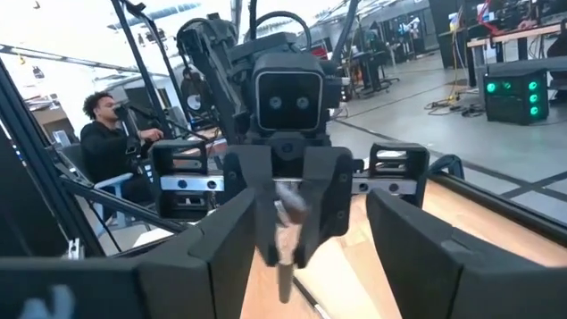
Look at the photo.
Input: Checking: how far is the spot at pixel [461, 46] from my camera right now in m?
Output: 3.52
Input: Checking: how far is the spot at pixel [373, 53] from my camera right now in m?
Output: 4.71
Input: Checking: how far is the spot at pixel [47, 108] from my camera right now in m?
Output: 3.14
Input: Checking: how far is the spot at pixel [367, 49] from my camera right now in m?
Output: 4.68
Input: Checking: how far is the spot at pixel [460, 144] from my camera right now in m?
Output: 2.97
